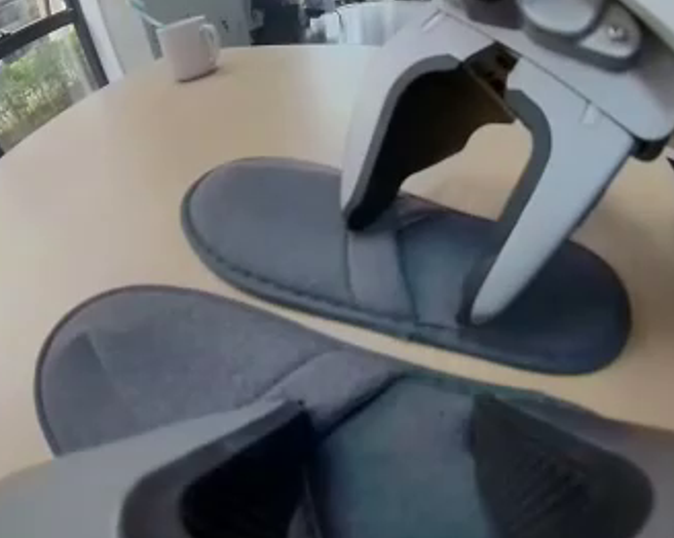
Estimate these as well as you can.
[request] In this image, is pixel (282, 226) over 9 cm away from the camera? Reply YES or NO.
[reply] YES
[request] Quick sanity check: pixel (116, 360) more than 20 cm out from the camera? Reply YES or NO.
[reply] NO
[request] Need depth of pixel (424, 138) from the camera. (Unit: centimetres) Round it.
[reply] 14 cm
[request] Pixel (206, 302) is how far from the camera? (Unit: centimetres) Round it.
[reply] 12 cm
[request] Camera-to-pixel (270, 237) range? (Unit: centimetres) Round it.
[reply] 16 cm
